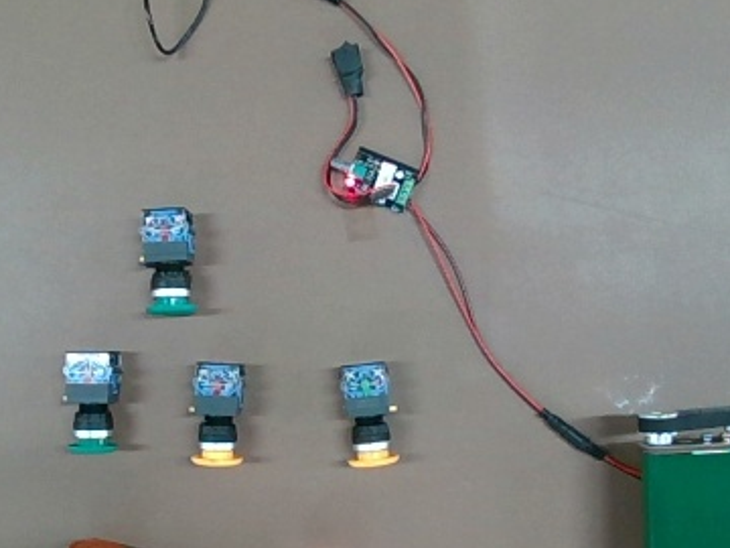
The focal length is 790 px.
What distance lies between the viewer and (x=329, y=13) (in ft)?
2.027

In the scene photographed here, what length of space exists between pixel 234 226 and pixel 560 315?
26.0 cm

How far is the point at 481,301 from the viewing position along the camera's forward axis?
2.002 feet

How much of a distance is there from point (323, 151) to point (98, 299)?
20.9cm

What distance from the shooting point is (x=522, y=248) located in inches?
24.10

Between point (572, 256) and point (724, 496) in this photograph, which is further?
point (572, 256)

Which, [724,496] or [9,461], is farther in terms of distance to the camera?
[9,461]

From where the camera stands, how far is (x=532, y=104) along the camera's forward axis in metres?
0.617

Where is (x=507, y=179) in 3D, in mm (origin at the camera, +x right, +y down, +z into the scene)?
(108, -70, 614)

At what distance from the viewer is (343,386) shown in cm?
58.2

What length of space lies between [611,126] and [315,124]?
224mm

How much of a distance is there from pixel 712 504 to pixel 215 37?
49.6cm

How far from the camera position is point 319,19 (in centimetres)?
61.8

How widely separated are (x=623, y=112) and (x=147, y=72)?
36.3cm

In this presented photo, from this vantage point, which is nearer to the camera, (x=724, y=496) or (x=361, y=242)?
(x=724, y=496)

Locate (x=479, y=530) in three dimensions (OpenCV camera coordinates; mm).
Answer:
(90, 202, 602)

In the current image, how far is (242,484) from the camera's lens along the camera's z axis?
23.77 inches

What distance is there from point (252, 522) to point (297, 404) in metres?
0.101

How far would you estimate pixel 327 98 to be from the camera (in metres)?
0.616

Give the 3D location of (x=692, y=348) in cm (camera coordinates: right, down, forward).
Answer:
(25.2, 5.8, 60.9)

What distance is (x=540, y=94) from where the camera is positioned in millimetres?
617
